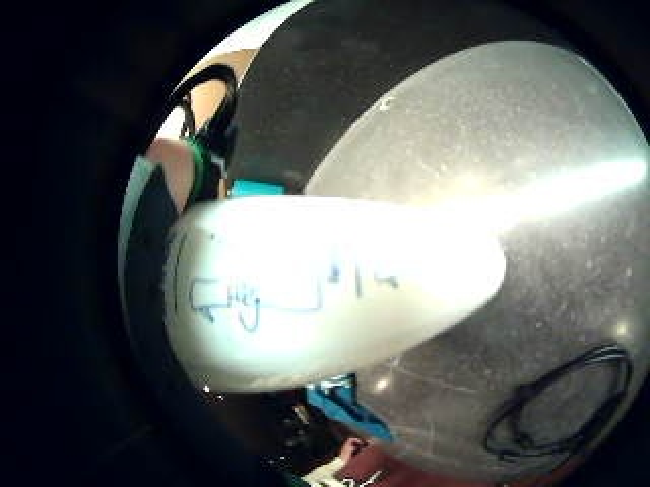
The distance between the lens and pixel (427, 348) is 12.7 centimeters.
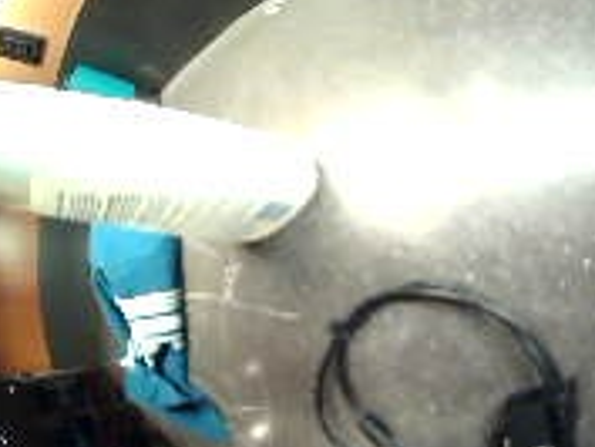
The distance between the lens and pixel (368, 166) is 17.3 centimeters.
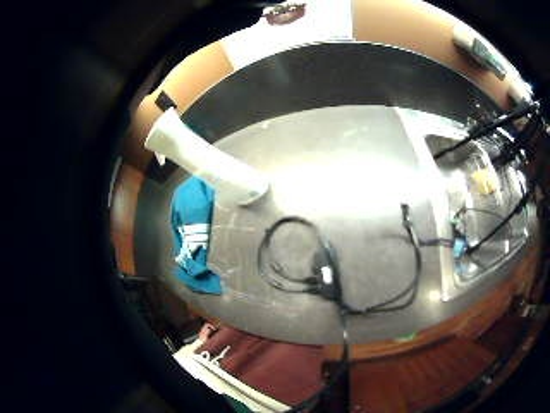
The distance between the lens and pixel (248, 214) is 30.0 centimeters.
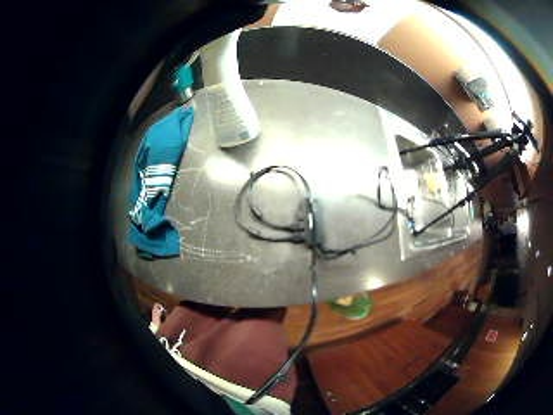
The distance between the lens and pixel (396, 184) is 33.6 centimeters.
